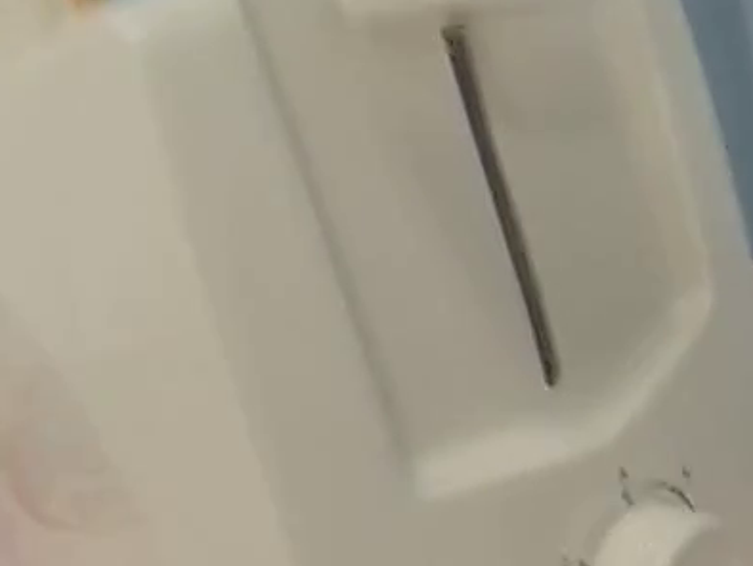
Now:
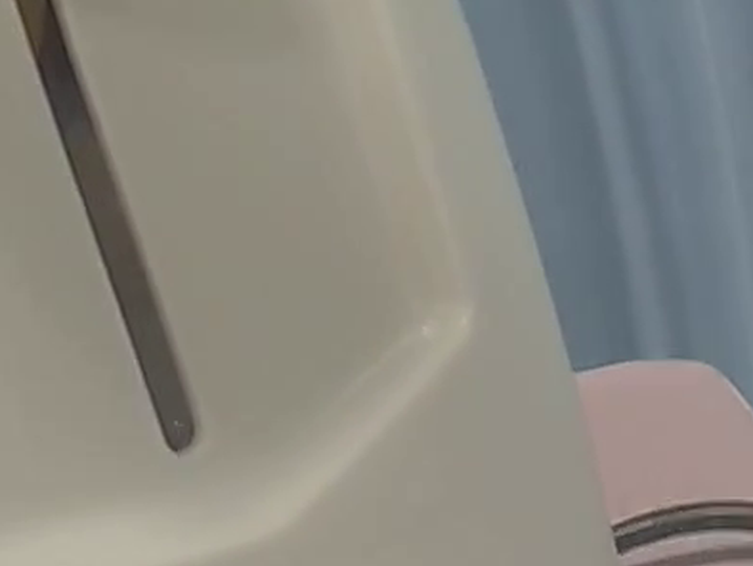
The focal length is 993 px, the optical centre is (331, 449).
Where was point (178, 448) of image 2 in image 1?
[551, 385]
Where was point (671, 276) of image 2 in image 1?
out of view
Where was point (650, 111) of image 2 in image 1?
out of view
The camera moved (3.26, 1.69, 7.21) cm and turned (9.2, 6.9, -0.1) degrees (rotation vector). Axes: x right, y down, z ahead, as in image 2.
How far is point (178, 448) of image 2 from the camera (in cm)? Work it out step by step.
In image 1: (551, 385)
Lens distortion: small
With the camera's turn undone = (551, 385) rotated by (-9.2, -6.9, 0.1) degrees = (428, 545)
Disparity in x = 428 - 178 = 250 px
Pixels from centre = 428 - 331 = 97 px
Depth = (focal length * move right - pixels from centre * move ahead) / disparity = (993 * 3.26 - 97 * 7.21) / 250 = (3237.18 - 699.37) / 250 = 2537.81 / 250 = 10.2 cm
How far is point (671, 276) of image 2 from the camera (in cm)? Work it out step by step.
In image 1: out of view, so can't triangulate
Depth ~ 79.4 cm
